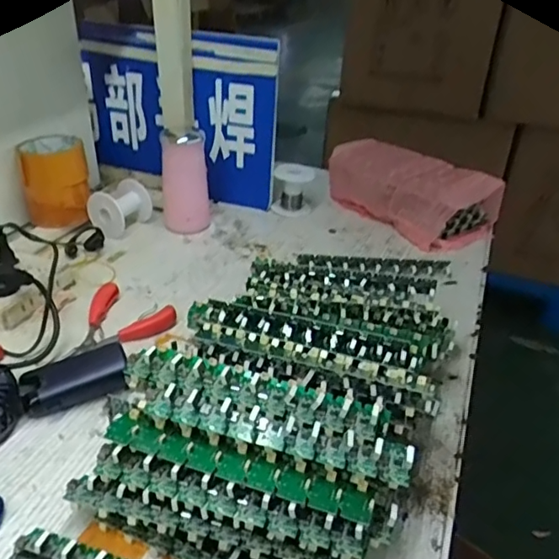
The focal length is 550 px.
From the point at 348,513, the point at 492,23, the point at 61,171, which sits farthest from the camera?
the point at 492,23

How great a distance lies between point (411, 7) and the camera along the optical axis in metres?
1.25

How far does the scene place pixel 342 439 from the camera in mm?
384

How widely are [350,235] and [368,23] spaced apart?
0.80 meters

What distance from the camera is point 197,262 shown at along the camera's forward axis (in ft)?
2.33

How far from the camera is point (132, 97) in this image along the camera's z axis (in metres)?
0.82

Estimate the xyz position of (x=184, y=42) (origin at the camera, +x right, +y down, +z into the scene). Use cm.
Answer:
(-12.3, -30.9, 72.2)

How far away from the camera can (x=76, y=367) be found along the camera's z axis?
516 mm

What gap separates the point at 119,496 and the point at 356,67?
129.2 centimetres

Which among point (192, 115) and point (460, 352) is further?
point (192, 115)

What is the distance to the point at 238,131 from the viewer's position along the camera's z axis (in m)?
0.79

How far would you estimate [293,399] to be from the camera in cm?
40.7

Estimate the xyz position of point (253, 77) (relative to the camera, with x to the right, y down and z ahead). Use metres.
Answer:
(-0.034, -0.267, 0.734)

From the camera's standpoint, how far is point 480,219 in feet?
2.57

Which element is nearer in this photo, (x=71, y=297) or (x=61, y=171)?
(x=71, y=297)

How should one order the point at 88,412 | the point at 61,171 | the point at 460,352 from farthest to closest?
the point at 61,171
the point at 460,352
the point at 88,412

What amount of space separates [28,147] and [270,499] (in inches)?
23.12

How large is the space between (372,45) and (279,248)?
33.81 inches

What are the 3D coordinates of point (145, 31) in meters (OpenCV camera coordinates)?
(-0.183, -0.339, 0.757)

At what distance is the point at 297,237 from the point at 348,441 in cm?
42.3

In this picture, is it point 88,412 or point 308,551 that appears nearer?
point 308,551

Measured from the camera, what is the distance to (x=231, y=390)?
1.358ft

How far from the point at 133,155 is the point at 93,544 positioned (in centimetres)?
62.2
